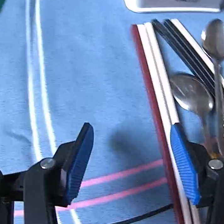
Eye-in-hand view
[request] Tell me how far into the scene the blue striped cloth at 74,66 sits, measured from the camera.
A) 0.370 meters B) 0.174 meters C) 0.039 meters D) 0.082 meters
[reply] B
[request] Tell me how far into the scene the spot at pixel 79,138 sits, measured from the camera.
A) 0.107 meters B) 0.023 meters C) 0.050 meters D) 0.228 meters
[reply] A
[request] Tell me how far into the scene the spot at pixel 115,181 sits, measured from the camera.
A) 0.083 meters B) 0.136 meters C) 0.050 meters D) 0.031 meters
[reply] B
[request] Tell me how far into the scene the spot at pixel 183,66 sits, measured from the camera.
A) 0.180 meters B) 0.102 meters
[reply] A
